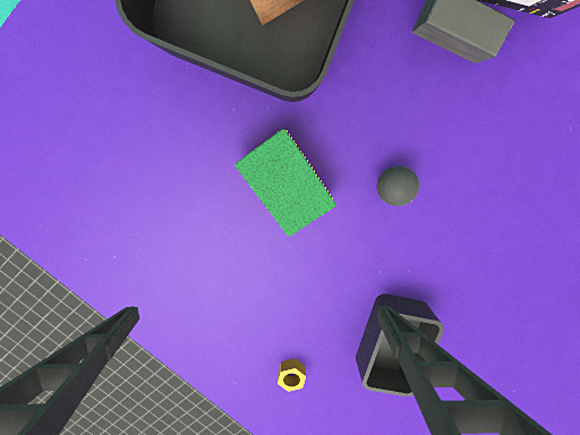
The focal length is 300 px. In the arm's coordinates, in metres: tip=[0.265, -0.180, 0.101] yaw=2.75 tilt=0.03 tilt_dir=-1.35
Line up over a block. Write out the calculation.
Block: at (463, 27)
Where the gripper would land: (275, 209)
Gap right in the image ~ 0.154 m
Gap up in the image ~ 0.153 m
Image right, in the arm's axes = (cos(yaw), sin(yaw)) = (cos(2.75), sin(2.75)) = (-0.924, 0.382)
Image up, in the arm's axes = (-sin(yaw), cos(yaw)) = (-0.382, -0.924)
Move = gap right * image right + gap up * image up = 0.154 * (-0.924, 0.382) + 0.153 * (-0.382, -0.924) = (-0.201, -0.083) m
Goal = tip + move = (0.265, -0.180) + (-0.201, -0.083) = (0.064, -0.263) m
Distance to move = sqrt((-0.201)**2 + (-0.083)**2) = 0.217 m
Lined up already (within 0.02 m)? 0.217 >= 0.02, so no
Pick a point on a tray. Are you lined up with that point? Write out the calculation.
Tray: at (385, 363)
Where the gripper would land: (275, 209)
Gap right in the image ~ 0.138 m
Gap up in the image ~ -0.211 m
Image right, in the arm's axes = (cos(yaw), sin(yaw)) = (cos(2.75), sin(2.75)) = (-0.924, 0.382)
Image up, in the arm's axes = (-sin(yaw), cos(yaw)) = (-0.382, -0.924)
Move = gap right * image right + gap up * image up = 0.138 * (-0.924, 0.382) + (-0.211) * (-0.382, -0.924) = (-0.047, 0.248) m
Goal = tip + move = (0.265, -0.180) + (-0.047, 0.248) = (0.218, 0.068) m
Distance to move = sqrt((-0.047)**2 + 0.248**2) = 0.252 m
Lined up (within 0.02 m)? 0.252 >= 0.02, so no
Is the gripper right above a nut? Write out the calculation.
Nut: at (291, 380)
Where the gripper would land: (275, 209)
Gap right in the image ~ 0.019 m
Gap up in the image ~ -0.235 m
Image right, in the arm's axes = (cos(yaw), sin(yaw)) = (cos(2.75), sin(2.75)) = (-0.924, 0.382)
Image up, in the arm's axes = (-sin(yaw), cos(yaw)) = (-0.382, -0.924)
Move = gap right * image right + gap up * image up = 0.019 * (-0.924, 0.382) + (-0.235) * (-0.382, -0.924) = (0.072, 0.224) m
Goal = tip + move = (0.265, -0.180) + (0.072, 0.224) = (0.337, 0.044) m
Distance to move = sqrt(0.072**2 + 0.224**2) = 0.235 m
Lined up (within 0.02 m)? 0.235 >= 0.02, so no
